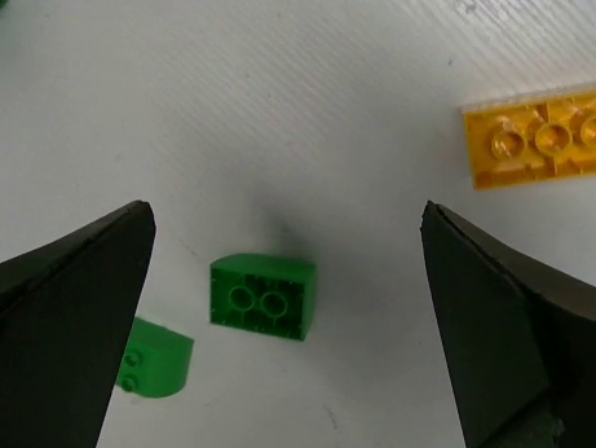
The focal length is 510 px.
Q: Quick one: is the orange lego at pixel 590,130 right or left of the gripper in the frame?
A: right
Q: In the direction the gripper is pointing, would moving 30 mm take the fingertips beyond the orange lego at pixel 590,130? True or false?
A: False
